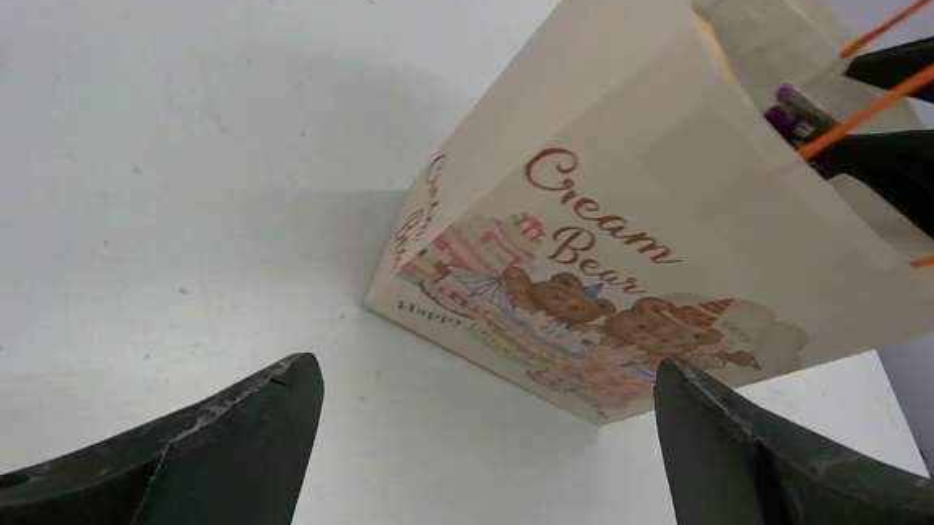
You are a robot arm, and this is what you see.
The gap from the gripper tips to the bag at (614,220) is around seven inches.
To grasp the orange handle at (850,122), the jaws have to slide right.
The orange handle at (850,122) has a depth from the camera of eleven inches.
